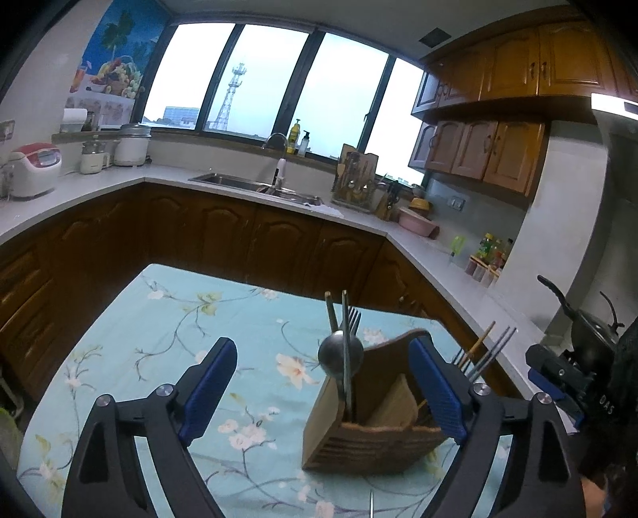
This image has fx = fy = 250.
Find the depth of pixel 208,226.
Depth: 122 centimeters.
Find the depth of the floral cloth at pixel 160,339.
Depth: 31 centimeters.
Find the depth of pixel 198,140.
Depth: 155 centimeters.
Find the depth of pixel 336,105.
Depth: 157 centimeters.
